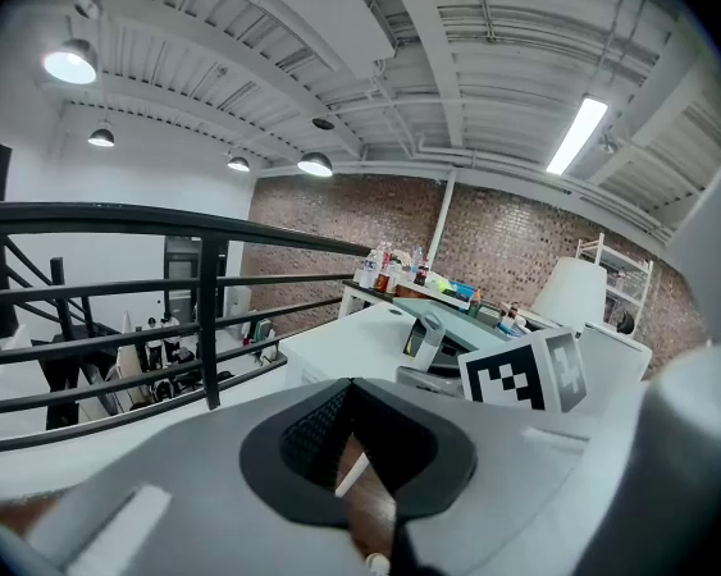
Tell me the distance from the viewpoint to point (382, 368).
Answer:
38.6 centimetres
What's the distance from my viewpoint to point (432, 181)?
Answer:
292.2 centimetres
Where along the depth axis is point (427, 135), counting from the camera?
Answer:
253.1 centimetres
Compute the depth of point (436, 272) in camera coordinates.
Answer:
299.5 centimetres
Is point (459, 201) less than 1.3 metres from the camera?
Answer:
nope
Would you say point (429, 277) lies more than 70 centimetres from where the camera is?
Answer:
yep
